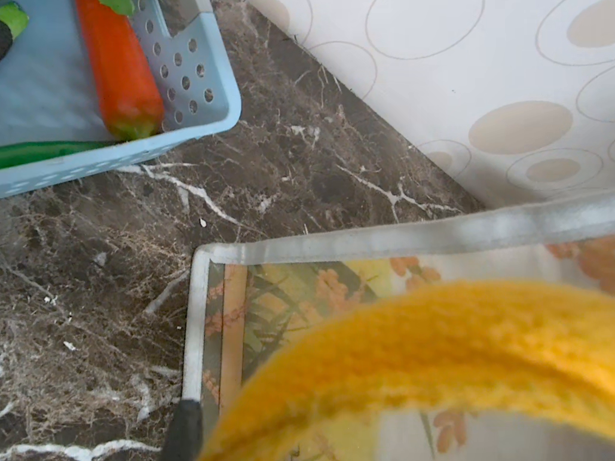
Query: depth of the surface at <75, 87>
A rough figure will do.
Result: I'd say 22 cm.
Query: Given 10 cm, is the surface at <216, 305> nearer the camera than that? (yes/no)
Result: No
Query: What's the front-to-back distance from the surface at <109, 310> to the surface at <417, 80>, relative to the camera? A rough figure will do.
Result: Something like 27 cm.
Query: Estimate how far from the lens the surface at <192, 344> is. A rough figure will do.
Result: The surface at <192, 344> sits about 26 cm away.
